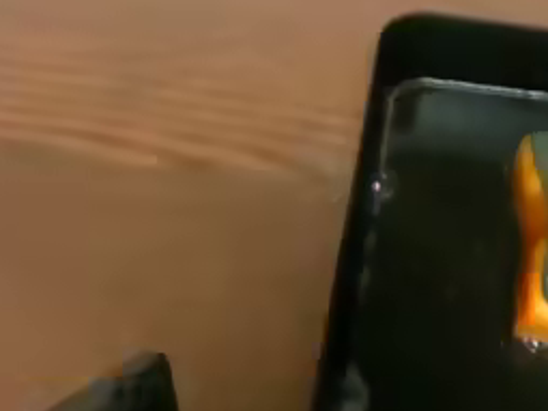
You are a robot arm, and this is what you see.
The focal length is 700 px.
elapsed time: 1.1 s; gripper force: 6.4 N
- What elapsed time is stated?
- 1.1 s
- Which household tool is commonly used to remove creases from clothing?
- An iron
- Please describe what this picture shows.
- The picture is a blurry close view of a brown wood-grained surface with a black, rounded-corner container on it, a partly visible orange and grey item inside the container, and a dark shape at the bottom edge.
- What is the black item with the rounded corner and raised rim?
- It appears to be a black tray or shallow container.
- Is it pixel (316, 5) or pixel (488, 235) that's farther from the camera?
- That would be pixel (316, 5).
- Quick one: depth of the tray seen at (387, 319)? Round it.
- 27 centimetres, roughly.
